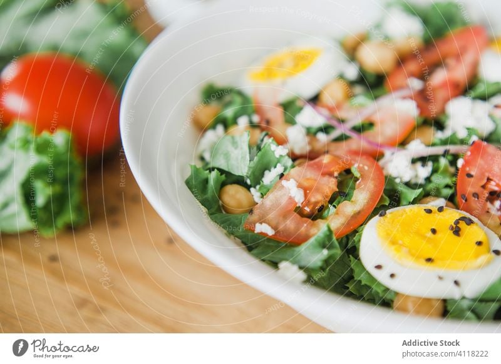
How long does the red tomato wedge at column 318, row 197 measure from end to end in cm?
5.0

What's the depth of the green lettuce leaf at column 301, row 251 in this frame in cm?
23.9

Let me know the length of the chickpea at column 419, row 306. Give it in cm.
1.6

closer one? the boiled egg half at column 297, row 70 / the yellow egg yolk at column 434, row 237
yellow egg yolk

